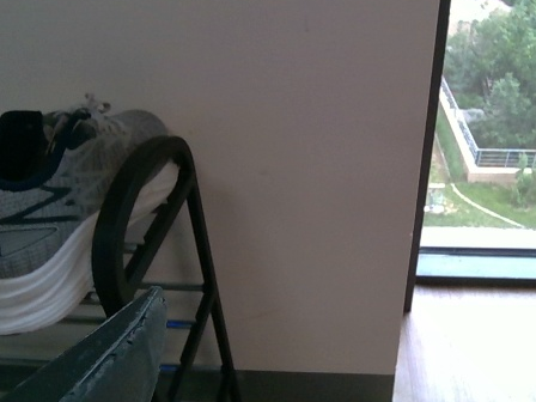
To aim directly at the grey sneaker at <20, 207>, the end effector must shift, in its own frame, down.
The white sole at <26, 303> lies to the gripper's left.
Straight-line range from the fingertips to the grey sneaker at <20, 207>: 282 mm.
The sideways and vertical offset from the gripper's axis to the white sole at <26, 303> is 202 mm to the left and 142 mm down.
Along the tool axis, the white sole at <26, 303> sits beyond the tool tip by 154 mm.
